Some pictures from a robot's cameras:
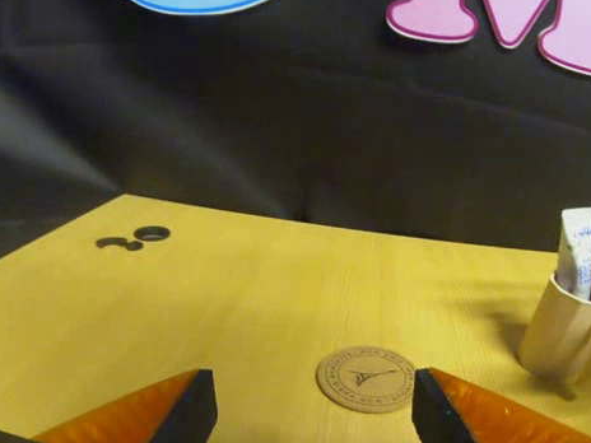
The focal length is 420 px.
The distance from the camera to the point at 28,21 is 46.0 centimeters.
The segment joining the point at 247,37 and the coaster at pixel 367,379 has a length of 46.9 centimeters.
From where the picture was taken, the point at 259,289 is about 43.6 centimeters away.
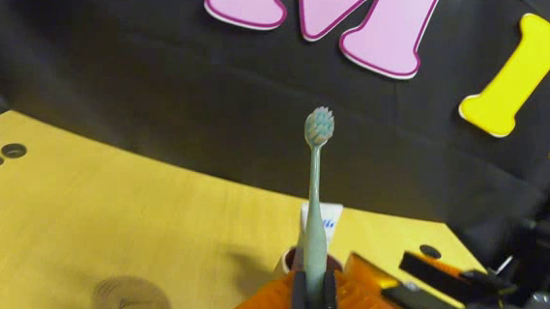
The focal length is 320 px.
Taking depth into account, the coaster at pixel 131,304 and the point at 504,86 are 72.5 centimeters apart.
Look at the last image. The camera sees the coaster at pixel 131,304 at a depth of 28.3 centimeters.
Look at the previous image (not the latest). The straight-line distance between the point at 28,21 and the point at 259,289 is 57.3 centimeters.
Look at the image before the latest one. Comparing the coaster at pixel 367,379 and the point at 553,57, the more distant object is the point at 553,57.
